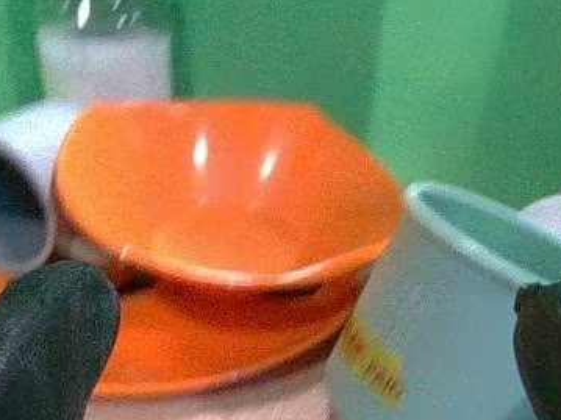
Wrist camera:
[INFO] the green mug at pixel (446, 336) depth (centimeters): 18.5
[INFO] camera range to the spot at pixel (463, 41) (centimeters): 41.8
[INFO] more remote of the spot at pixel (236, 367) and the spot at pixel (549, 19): spot at pixel (549, 19)
